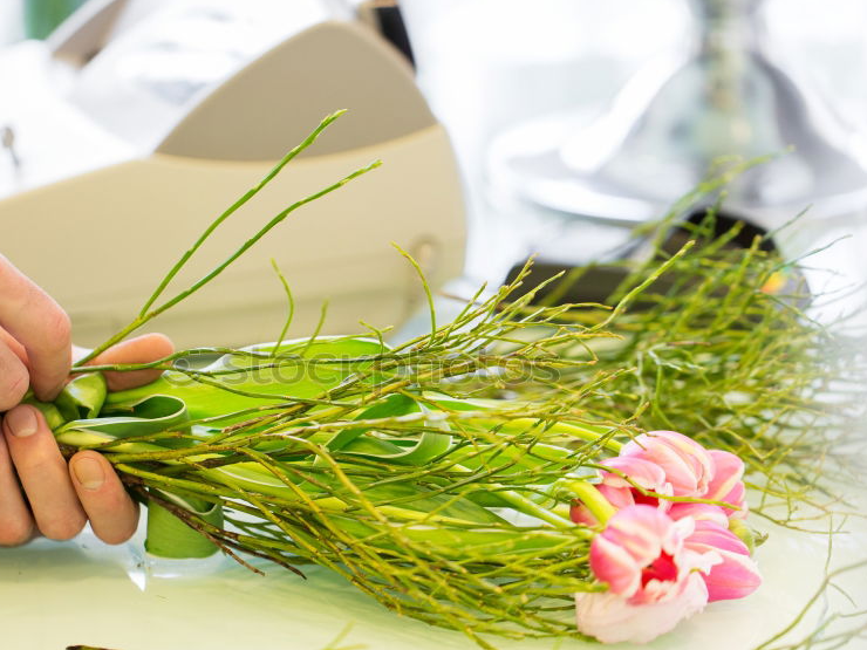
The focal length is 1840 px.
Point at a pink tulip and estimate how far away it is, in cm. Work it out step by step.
Pixel: (643, 576)
Endpoints: (601, 641), (687, 517)
Size in the image = sqrt((687 - 601)^2 + (641 - 517)^2) = 151 px
Physical size: about 6.9 cm
Distance from the camera = focal length * physical size / size in the image = 1840 * 6.9 / 151 = 84.1 cm
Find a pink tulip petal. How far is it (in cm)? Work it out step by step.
Pixel: (637, 617)
Endpoints: (577, 624), (705, 601)
Size in the image = sqrt((705 - 577)^2 + (624 - 601)^2) = 130 px
Physical size: about 6.1 cm
Distance from the camera = focal length * physical size / size in the image = 1840 * 6.1 / 130 = 86.3 cm
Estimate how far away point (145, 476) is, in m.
0.952
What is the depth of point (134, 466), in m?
0.966
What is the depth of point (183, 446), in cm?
96.1
